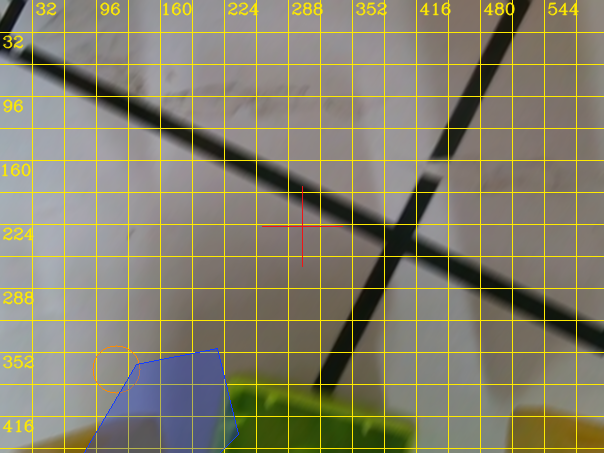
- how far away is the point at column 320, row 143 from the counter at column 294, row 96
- 1.1 cm
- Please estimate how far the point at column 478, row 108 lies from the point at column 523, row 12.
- 2.0 cm
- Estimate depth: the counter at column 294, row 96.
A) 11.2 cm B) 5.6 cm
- A
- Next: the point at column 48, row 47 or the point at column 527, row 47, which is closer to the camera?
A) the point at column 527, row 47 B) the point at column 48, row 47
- A
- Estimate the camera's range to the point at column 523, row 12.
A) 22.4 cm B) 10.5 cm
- B
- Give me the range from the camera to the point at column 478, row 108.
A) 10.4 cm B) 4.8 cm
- A
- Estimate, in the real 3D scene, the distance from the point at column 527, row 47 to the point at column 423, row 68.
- 1.9 cm
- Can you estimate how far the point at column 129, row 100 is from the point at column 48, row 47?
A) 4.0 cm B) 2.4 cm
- B
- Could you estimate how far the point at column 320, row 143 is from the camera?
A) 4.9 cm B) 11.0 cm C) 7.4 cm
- B
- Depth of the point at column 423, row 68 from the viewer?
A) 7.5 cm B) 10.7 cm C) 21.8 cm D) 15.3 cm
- B
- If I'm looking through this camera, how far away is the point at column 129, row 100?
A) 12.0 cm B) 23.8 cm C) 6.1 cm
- A
